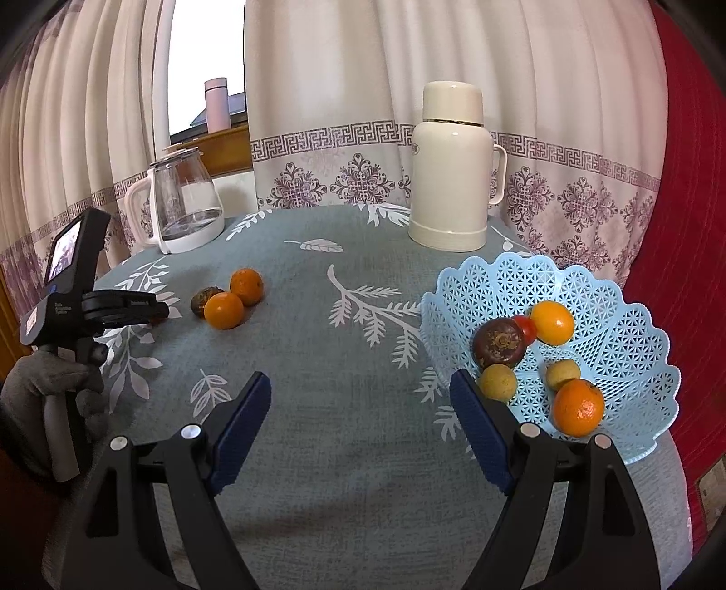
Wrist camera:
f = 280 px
- quick q: the mangosteen at <497, 342> farther from cam than the cream thermos at <450, 167>? (Y/N)
= N
- Which is at a greater distance from the camera, pixel <424, 211> or the loose oranges at <224, 310>?
= pixel <424, 211>
- Work out which of pixel <226, 130> and pixel <422, 192> is closer to the camera.
= pixel <422, 192>
- Compute the depth of pixel <517, 292> in camera coordinates. In meters, please.
= 0.240
- Please give distance of the mangosteen at <497, 342> from pixel <424, 211>. In meters, please.
= 0.250
- Judging from the image, how far is the loose oranges at <224, 310> from the cream thermos at <450, 167>? In meters, please.
= 0.320
